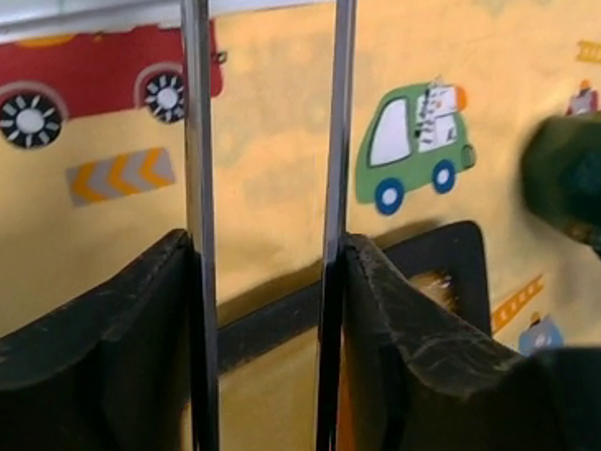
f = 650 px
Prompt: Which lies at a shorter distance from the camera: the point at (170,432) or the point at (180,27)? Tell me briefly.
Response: The point at (170,432) sits closer.

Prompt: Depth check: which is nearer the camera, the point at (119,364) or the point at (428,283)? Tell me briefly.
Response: That's the point at (119,364).

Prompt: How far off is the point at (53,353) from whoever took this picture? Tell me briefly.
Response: Maybe 0.080 meters.

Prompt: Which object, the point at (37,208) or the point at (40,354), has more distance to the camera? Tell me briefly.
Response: The point at (37,208) is more distant.

